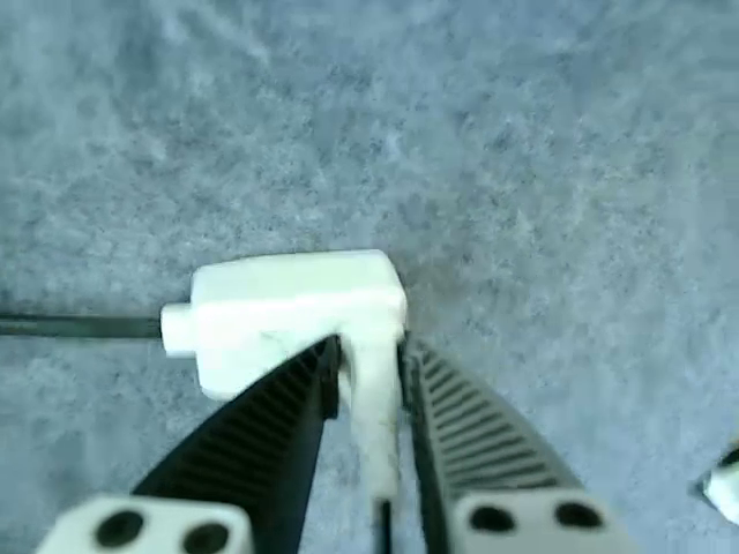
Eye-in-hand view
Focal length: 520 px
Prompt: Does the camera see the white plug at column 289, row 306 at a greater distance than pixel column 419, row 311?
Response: No.

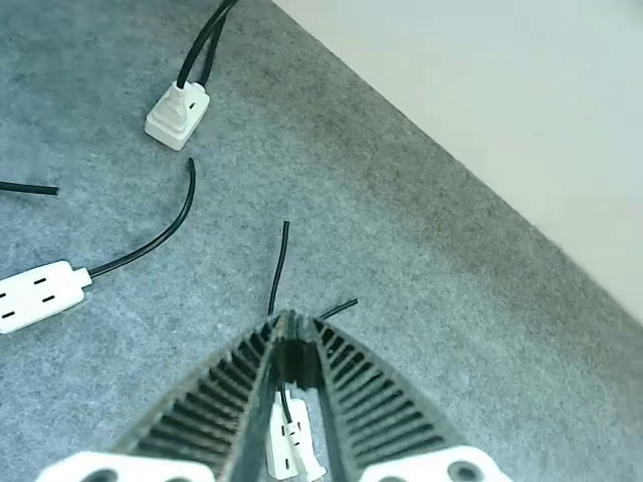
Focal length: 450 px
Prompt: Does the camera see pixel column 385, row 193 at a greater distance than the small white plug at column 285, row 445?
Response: Yes.

